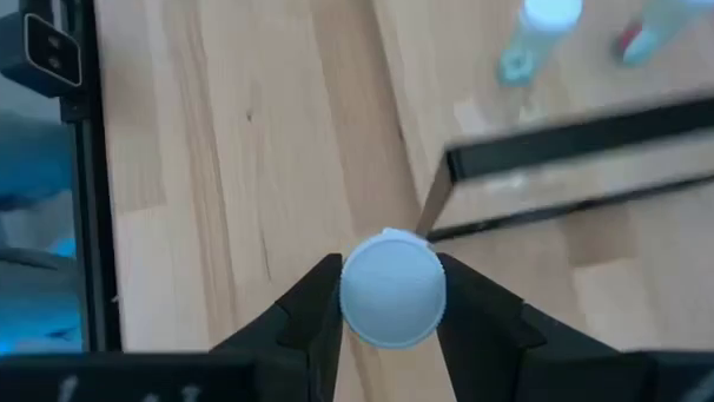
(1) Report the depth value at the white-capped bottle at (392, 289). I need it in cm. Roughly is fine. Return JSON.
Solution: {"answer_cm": 9}
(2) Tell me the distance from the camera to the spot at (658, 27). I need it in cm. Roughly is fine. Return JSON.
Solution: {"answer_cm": 20}
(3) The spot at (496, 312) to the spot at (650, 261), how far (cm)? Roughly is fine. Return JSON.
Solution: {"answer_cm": 25}
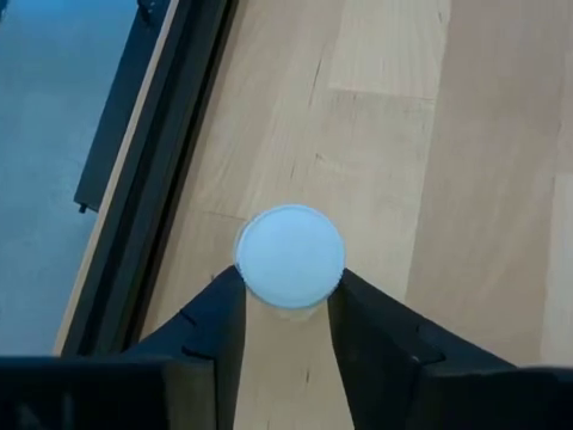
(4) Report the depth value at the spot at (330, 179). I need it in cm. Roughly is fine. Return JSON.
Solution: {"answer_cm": 16}
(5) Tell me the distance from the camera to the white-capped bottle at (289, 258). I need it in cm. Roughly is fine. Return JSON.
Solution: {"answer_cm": 10}
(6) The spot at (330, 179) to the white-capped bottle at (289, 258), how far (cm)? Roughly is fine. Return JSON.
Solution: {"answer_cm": 7}
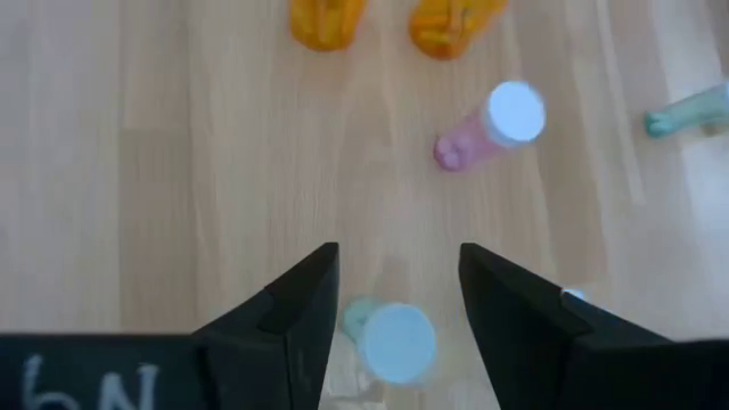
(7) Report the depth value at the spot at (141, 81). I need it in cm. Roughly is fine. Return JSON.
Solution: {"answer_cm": 22}
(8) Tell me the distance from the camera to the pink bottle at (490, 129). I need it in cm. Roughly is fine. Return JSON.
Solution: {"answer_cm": 15}
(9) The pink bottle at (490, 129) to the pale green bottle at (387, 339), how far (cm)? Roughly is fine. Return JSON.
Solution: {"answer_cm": 9}
